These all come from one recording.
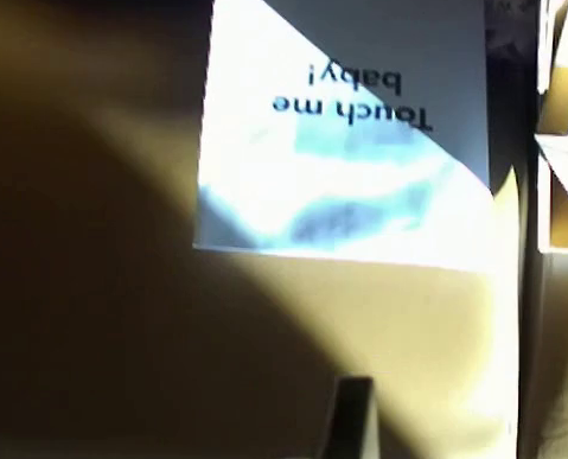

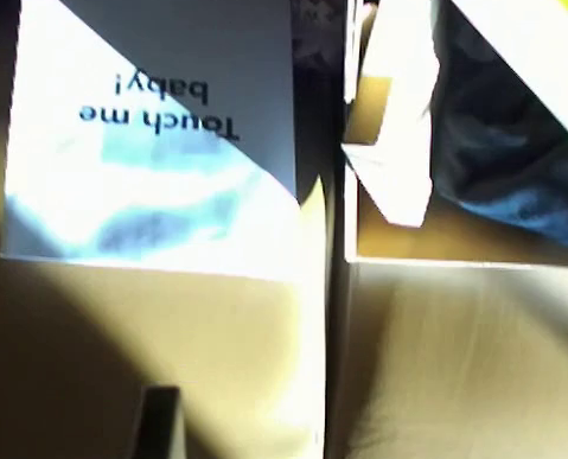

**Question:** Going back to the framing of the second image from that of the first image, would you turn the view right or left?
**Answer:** Right.

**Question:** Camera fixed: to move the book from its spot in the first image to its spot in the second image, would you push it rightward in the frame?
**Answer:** No.

